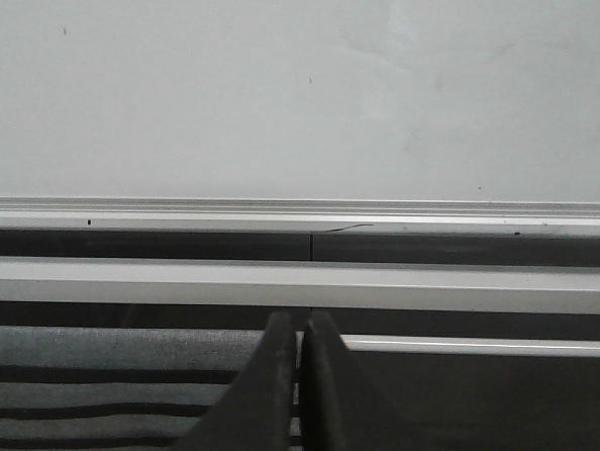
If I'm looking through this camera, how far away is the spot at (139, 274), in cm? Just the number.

28.5

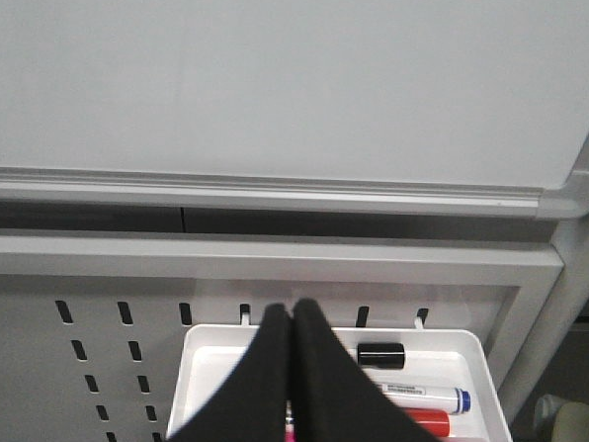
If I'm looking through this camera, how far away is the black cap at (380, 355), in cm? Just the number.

32.6

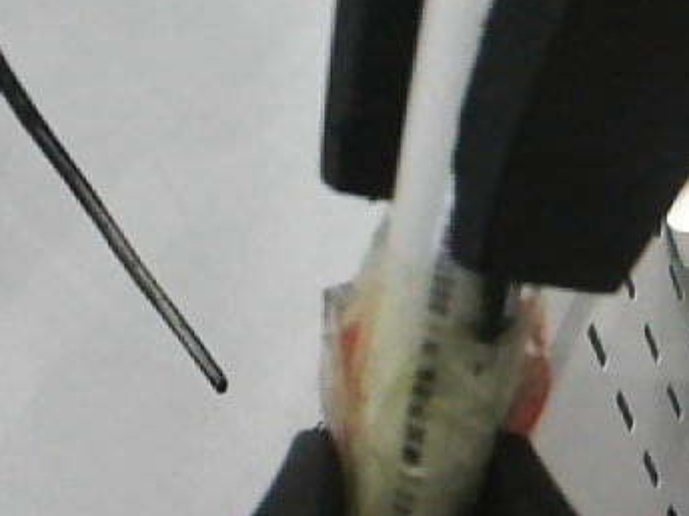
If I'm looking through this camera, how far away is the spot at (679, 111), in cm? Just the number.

8.6

